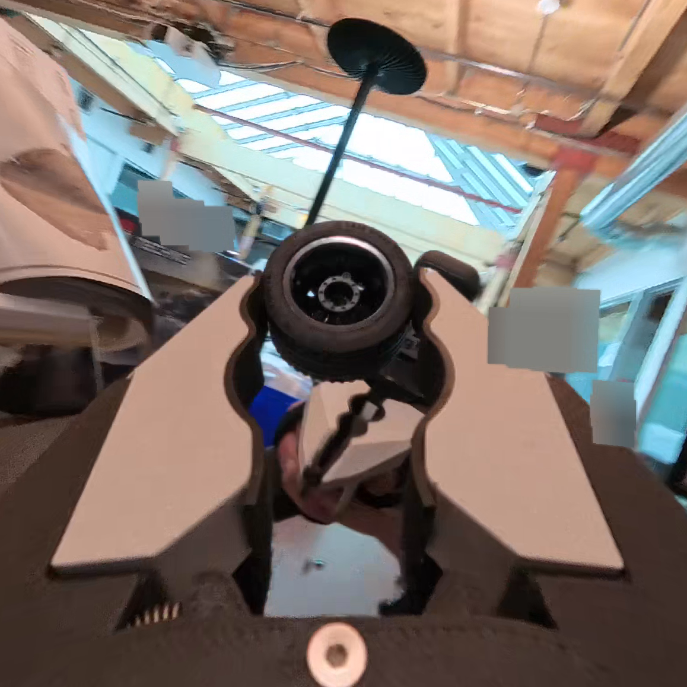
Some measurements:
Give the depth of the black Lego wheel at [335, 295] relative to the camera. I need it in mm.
The black Lego wheel at [335, 295] sits about 139 millimetres away.
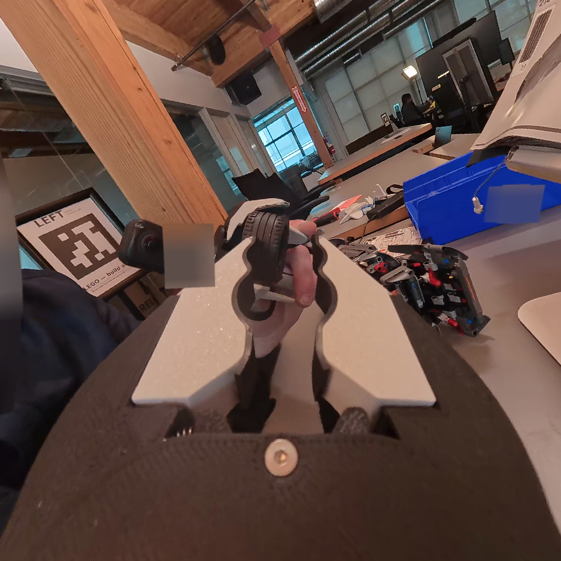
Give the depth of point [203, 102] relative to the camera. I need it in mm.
Point [203, 102] sits about 4169 millimetres away.
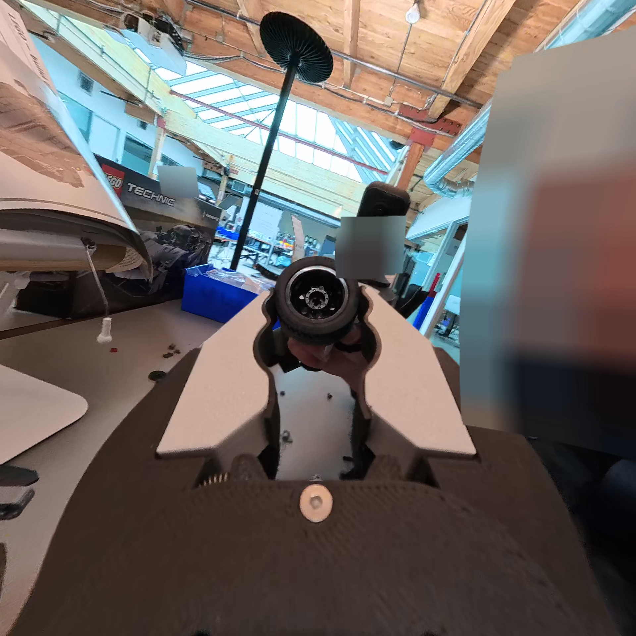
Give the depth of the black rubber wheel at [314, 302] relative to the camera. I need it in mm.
The black rubber wheel at [314, 302] sits about 139 millimetres away.
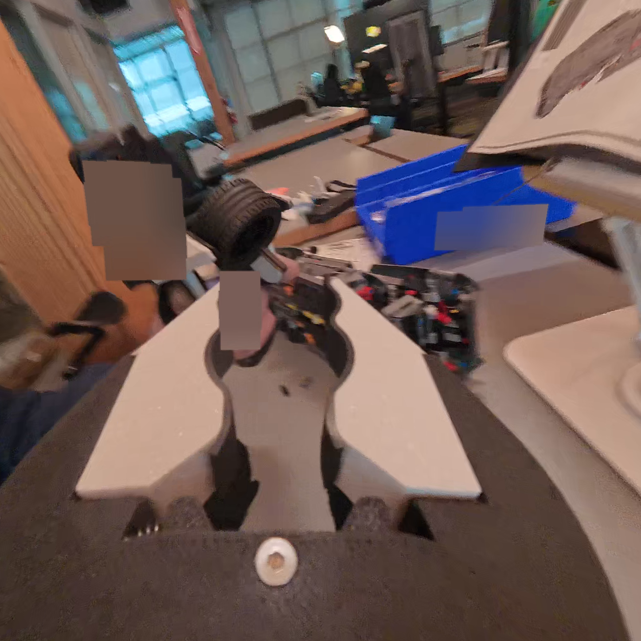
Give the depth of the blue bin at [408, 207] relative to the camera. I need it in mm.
The blue bin at [408, 207] sits about 520 millimetres away.
